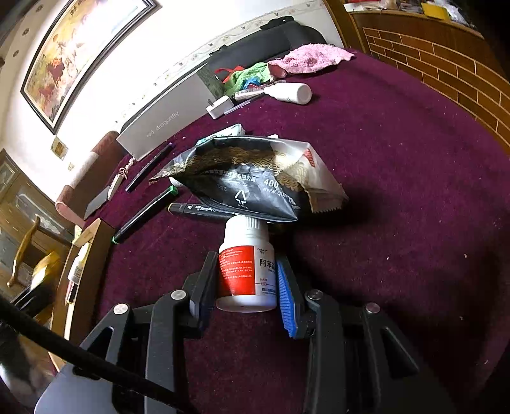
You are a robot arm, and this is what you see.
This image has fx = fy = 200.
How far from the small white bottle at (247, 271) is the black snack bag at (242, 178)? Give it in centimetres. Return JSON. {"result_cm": 4.8}
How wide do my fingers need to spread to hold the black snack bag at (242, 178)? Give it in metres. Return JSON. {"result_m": 0.044}
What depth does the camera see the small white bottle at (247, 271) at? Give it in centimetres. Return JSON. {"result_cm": 9.4}
